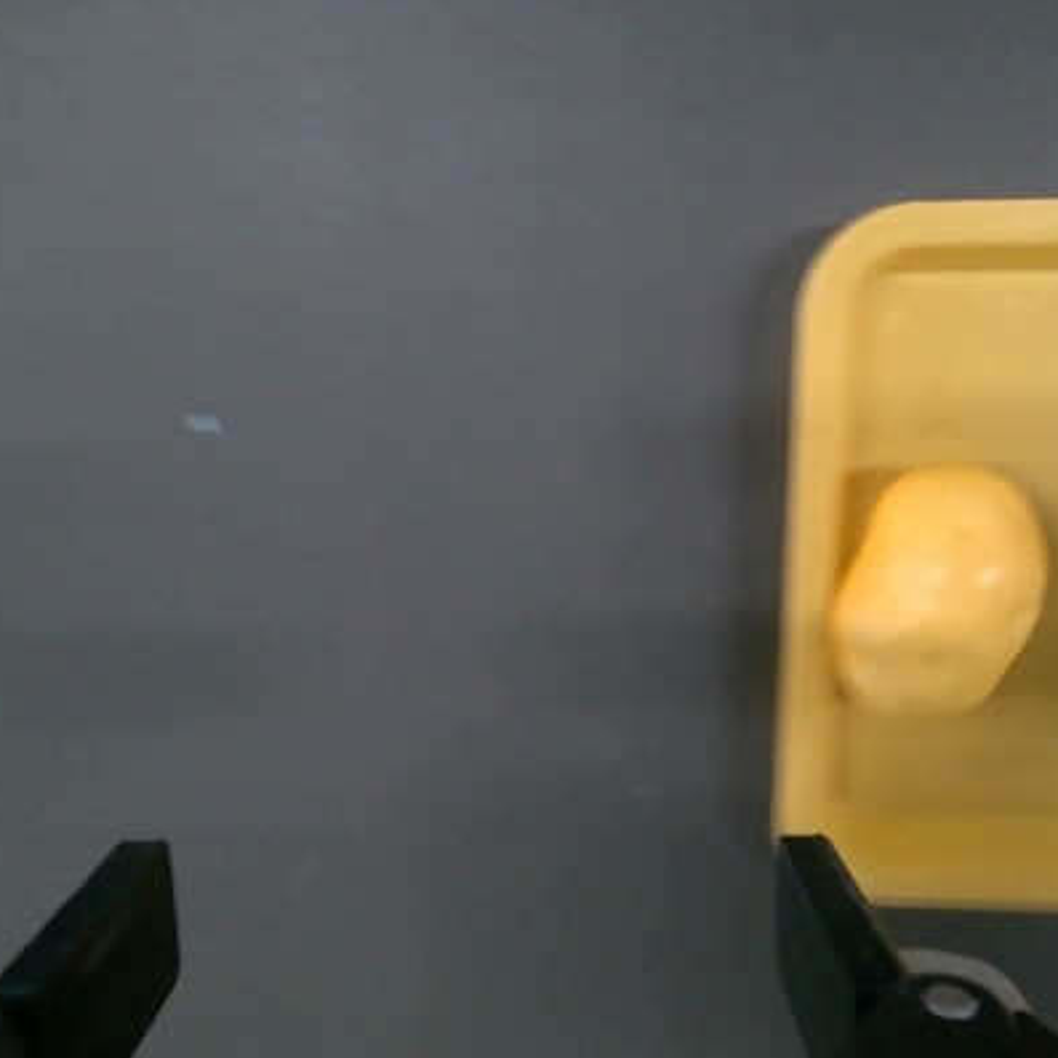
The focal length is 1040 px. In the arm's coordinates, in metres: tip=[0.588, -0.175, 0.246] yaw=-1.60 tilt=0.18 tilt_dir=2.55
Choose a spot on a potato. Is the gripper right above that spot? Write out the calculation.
Potato: at (942, 595)
Spot straight below the gripper: (576, 525)
Error right in the picture ≈ 0.123 m
Error up in the picture ≈ -0.009 m
Picture right, in the arm's axes = (cos(yaw), sin(yaw)) = (cos(-1.60), sin(-1.60)) = (-0.029, -1.000)
Picture up, in the arm's axes = (-sin(yaw), cos(yaw)) = (1.000, -0.029)
Move = error right × picture right + error up × picture up = 0.123 × (-0.029, -1.000) + (-0.009) × (1.000, -0.029) = (-0.013, -0.123) m
Target = tip + move = (0.588, -0.175) + (-0.013, -0.123) = (0.575, -0.298) m
Distance to move = √((-0.013)² + (-0.123)²) = 0.124 m
Lined up (within 0.02 m)? 0.124 ≥ 0.02, so no
